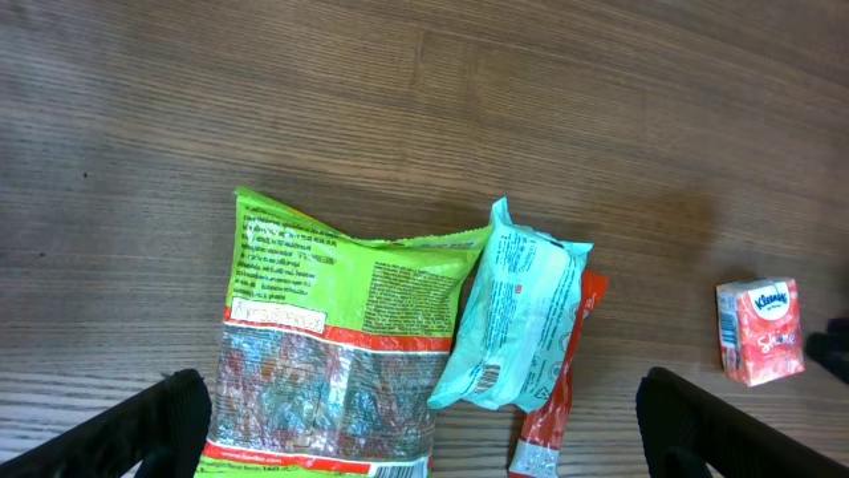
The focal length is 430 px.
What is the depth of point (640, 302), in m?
0.316
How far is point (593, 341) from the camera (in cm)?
30.7
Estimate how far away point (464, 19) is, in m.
0.271
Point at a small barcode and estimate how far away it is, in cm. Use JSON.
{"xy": [487, 379], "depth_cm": 24.6}
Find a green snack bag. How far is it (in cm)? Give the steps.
Location: (340, 311)
Opposite edges: (223, 332), (445, 364)
Apparent span = √((445 - 223)² + (364 - 332)²) = 224 px
Physical span ≈ 12.3 cm
Depth = focal length · physical span / apparent span = 430 · 12.3 / 224 = 23.6 cm
